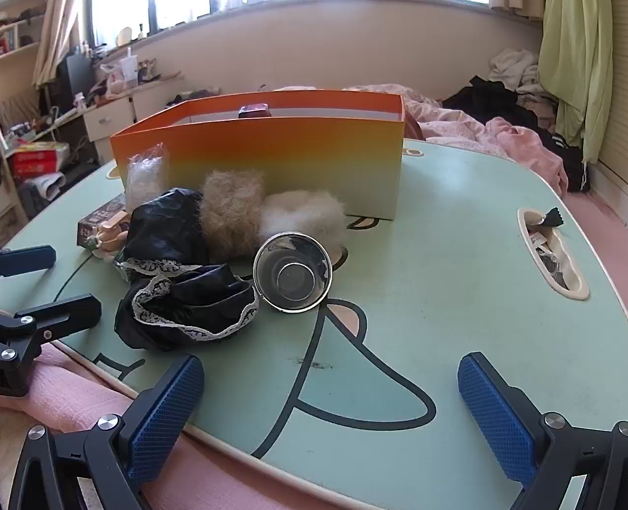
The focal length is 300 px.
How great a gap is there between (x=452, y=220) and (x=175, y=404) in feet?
0.659

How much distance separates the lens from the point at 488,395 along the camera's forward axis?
2.99 inches

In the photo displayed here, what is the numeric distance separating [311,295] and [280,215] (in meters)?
0.045

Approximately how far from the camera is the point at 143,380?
0.367 feet

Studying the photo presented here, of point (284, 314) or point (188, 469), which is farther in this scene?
point (284, 314)

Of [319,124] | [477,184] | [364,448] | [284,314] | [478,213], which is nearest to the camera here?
[364,448]

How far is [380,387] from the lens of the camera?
0.108 metres

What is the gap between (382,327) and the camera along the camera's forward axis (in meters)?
0.133

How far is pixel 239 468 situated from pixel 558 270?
0.218 metres

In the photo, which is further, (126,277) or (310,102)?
(310,102)

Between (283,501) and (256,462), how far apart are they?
17 mm

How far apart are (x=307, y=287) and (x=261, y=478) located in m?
0.088

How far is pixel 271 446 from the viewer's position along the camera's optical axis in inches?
3.60

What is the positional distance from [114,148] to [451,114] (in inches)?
26.24

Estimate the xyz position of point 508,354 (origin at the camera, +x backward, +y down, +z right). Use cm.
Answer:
(-11.3, 4.5, 8.9)

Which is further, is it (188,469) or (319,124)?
(319,124)

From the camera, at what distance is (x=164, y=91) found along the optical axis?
4.061 feet

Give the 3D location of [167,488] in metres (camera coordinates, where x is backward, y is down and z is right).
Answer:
(-0.072, 0.078, -0.052)

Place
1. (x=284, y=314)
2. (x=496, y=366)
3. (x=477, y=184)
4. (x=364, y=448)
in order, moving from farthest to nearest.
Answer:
(x=477, y=184) > (x=284, y=314) > (x=496, y=366) > (x=364, y=448)

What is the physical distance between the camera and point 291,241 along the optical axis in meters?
0.146

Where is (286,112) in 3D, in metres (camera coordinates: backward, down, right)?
(-0.281, -0.143, -0.029)

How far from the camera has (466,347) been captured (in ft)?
0.392

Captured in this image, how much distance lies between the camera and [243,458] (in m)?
0.086
